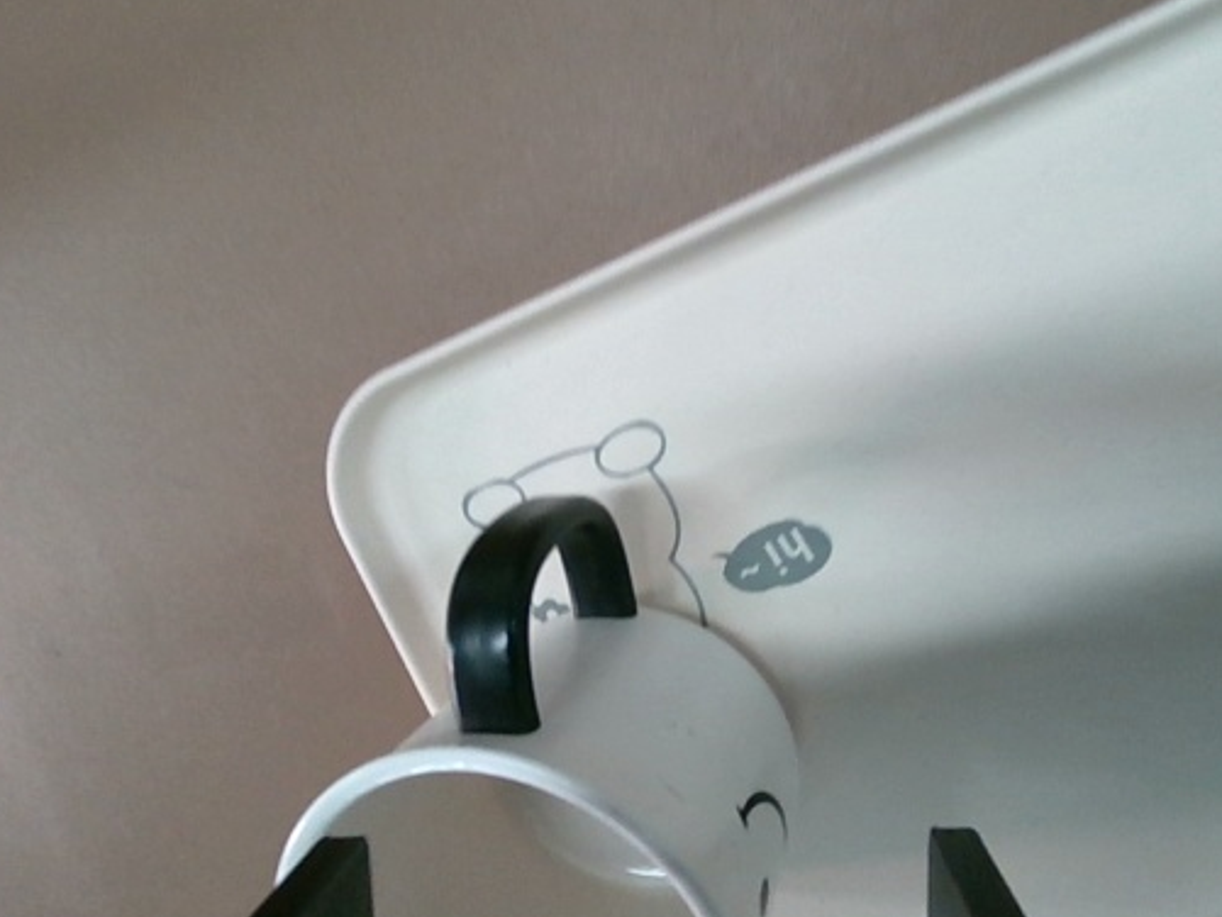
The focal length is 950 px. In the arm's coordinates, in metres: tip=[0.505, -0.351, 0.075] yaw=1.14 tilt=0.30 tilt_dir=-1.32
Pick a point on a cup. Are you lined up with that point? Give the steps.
Cup: at (657, 720)
Where the gripper would land: (685, 790)
Offset right in the picture: about -0.007 m
Offset up in the picture: about 0.010 m
Picture right, in the arm's axes = (cos(yaw), sin(yaw)) = (cos(1.14), sin(1.14)) = (0.418, 0.909)
Picture up, in the arm's axes = (-sin(yaw), cos(yaw)) = (-0.909, 0.418)
Move = offset right * picture right + offset up * picture up = -0.007 * (0.418, 0.909) + 0.010 * (-0.909, 0.418) = (-0.012, -0.002) m
Target = tip + move = (0.505, -0.351) + (-0.012, -0.002) = (0.493, -0.353) m
Distance to move = sqrt((-0.012)^2 + (-0.002)^2) = 0.012 m
Lined up (within 0.02 m)? 0.012 < 0.02, so yes
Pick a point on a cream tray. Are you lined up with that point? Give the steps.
Cream tray: at (1098, 362)
Where the gripper would land: (685, 790)
Offset right in the picture: about 0.078 m
Offset up in the picture: about 0.075 m
Picture right, in the arm's axes = (cos(yaw), sin(yaw)) = (cos(1.14), sin(1.14)) = (0.418, 0.909)
Picture up, in the arm's axes = (-sin(yaw), cos(yaw)) = (-0.909, 0.418)
Move = offset right * picture right + offset up * picture up = 0.078 * (0.418, 0.909) + 0.075 * (-0.909, 0.418) = (-0.036, 0.102) m
Target = tip + move = (0.505, -0.351) + (-0.036, 0.102) = (0.469, -0.249) m
Distance to move = sqrt((-0.036)^2 + 0.102^2) = 0.108 m
Lined up (within 0.02 m)? 0.108 >= 0.02, so no
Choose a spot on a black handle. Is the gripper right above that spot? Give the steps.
Black handle: at (515, 608)
Where the gripper would land: (685, 790)
Offset right in the picture: about -0.029 m
Offset up in the picture: about 0.039 m
Picture right, in the arm's axes = (cos(yaw), sin(yaw)) = (cos(1.14), sin(1.14)) = (0.418, 0.909)
Picture up, in the arm's axes = (-sin(yaw), cos(yaw)) = (-0.909, 0.418)
Move = offset right * picture right + offset up * picture up = -0.029 * (0.418, 0.909) + 0.039 * (-0.909, 0.418) = (-0.048, -0.010) m
Target = tip + move = (0.505, -0.351) + (-0.048, -0.010) = (0.457, -0.361) m
Distance to move = sqrt((-0.048)^2 + (-0.010)^2) = 0.049 m
Lined up (within 0.02 m)? 0.049 >= 0.02, so no
